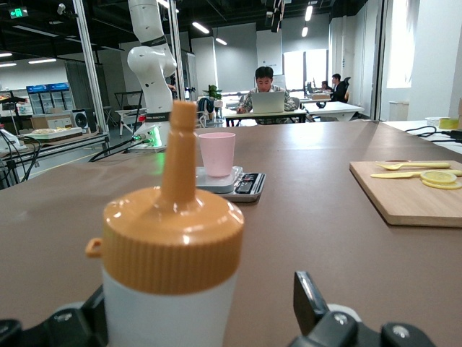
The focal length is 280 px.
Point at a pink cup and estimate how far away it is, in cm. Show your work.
Location: (217, 144)
Edge pixels: (201, 154), (233, 154)
Size in the image = 233 - 201 = 32 px
Physical size: about 6.5 cm
Depth = focal length * physical size / size in the image = 280 * 6.5 / 32 = 56.9 cm
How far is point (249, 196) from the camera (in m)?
0.519
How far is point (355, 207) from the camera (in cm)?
48.3
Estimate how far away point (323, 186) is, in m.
0.591
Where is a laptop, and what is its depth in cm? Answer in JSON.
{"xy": [265, 103], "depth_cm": 275.9}
